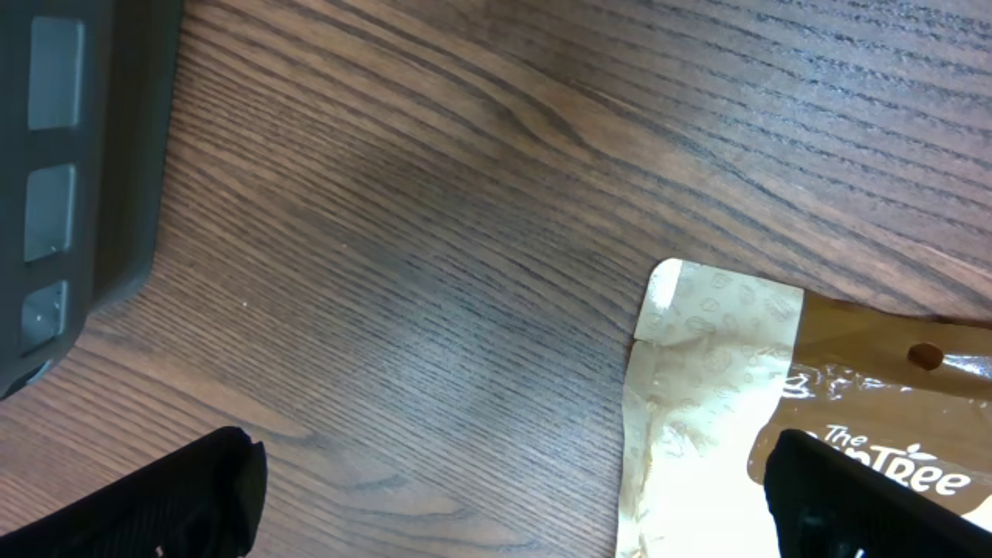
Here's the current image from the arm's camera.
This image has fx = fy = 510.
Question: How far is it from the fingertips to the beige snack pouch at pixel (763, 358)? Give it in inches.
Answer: 4.2 in.

